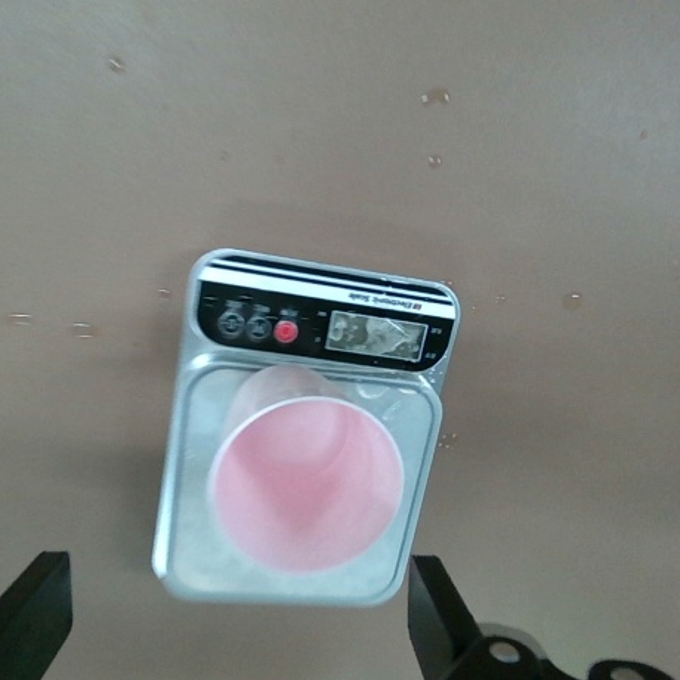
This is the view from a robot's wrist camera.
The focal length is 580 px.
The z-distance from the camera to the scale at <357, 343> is 30.9 cm.
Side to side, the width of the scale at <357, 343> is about 14.5 cm.
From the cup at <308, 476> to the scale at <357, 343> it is 7.8 cm.
